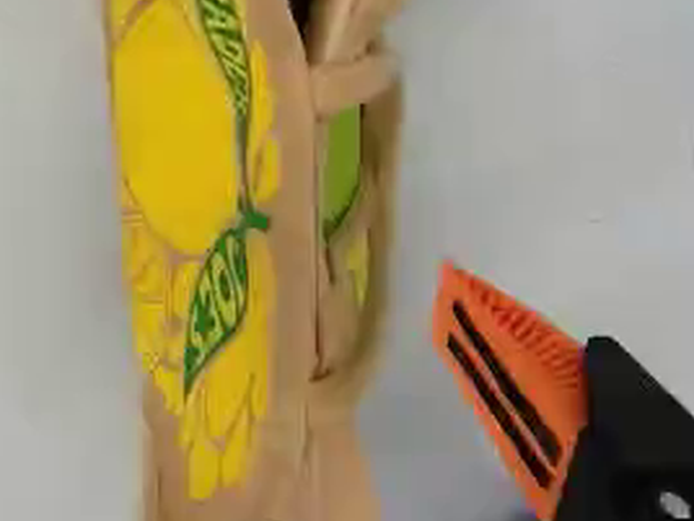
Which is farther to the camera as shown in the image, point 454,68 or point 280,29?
point 454,68

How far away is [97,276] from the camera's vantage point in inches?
21.00

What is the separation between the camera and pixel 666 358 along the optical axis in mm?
674

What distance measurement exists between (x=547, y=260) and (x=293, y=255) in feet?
1.300

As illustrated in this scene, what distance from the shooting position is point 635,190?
617mm

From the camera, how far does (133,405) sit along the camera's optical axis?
1.894ft

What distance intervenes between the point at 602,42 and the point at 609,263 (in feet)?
0.636

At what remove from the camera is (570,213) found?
2.011ft

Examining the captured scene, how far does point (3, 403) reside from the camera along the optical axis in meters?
0.554

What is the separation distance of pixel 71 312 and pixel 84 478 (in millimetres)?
166

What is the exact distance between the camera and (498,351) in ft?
0.544

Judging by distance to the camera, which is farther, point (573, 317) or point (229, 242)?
point (573, 317)

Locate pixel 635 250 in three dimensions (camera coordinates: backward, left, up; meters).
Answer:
(-0.635, -0.244, 0.016)

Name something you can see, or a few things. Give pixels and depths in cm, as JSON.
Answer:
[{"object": "bag", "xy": [179, 151], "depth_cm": 38.6}]

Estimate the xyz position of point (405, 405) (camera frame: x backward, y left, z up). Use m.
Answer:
(-0.637, -0.046, -0.129)

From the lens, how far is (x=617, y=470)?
13.6cm

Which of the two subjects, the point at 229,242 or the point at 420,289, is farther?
the point at 420,289

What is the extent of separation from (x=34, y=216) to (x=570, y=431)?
1.584 ft
